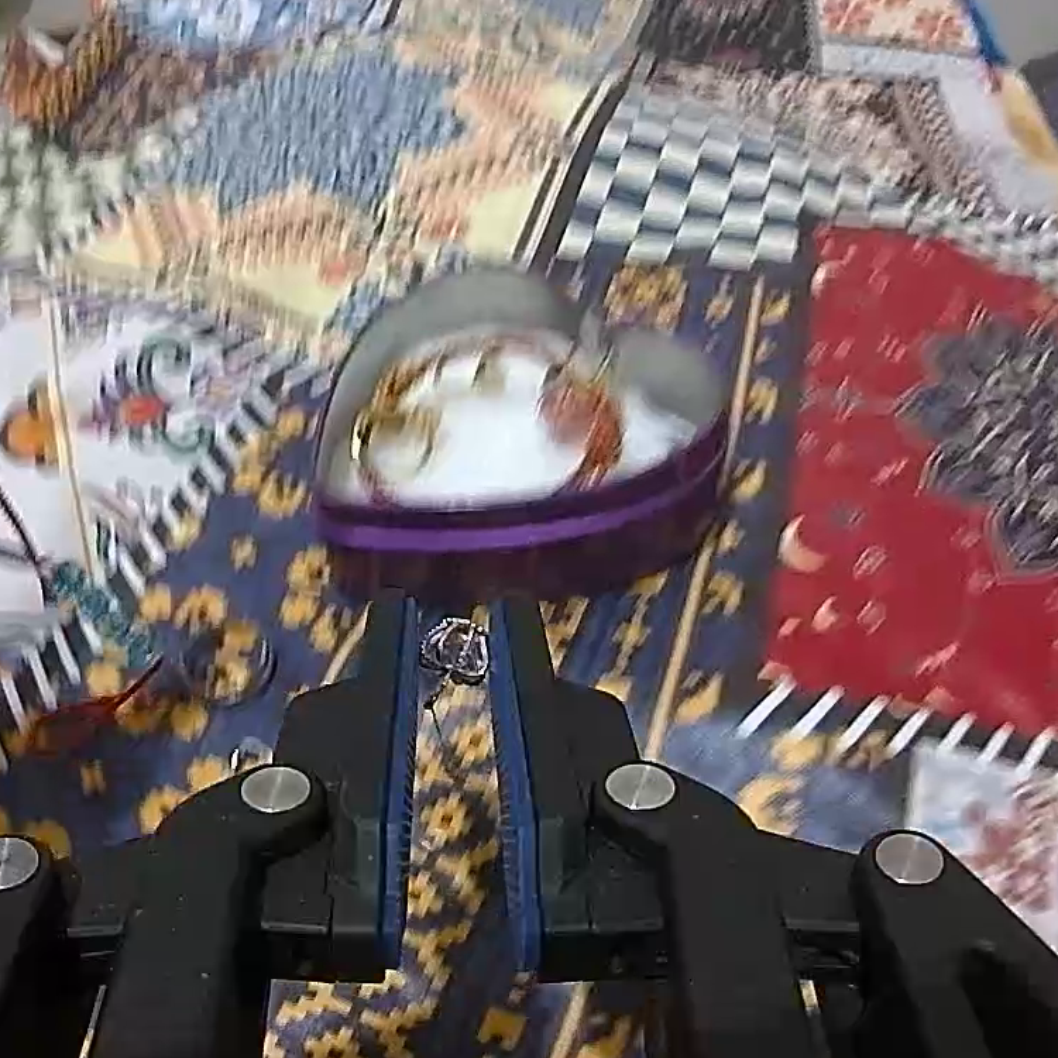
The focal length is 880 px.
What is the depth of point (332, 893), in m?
0.066
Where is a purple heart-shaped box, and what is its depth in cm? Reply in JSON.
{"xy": [593, 539], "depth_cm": 18.5}
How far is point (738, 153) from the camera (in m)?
0.334
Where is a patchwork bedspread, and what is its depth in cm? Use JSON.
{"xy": [985, 603], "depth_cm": 17.1}
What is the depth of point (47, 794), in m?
0.166
